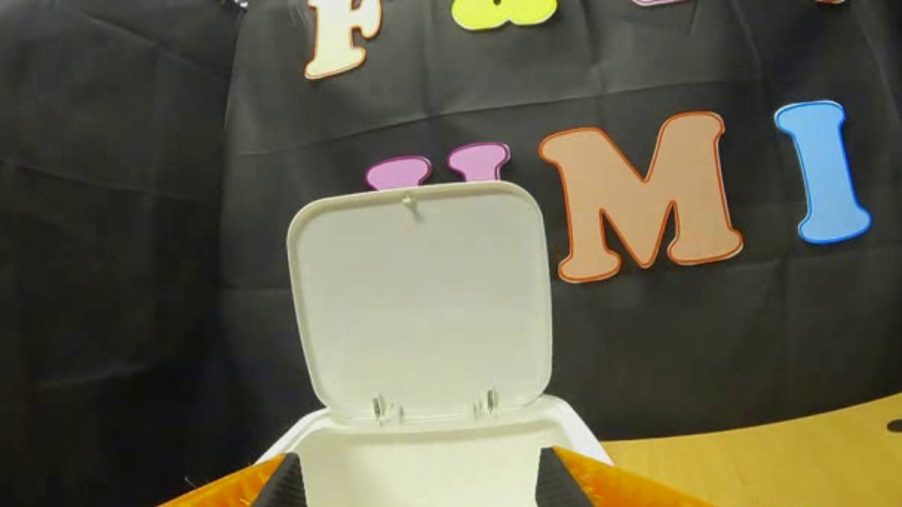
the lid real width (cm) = 19
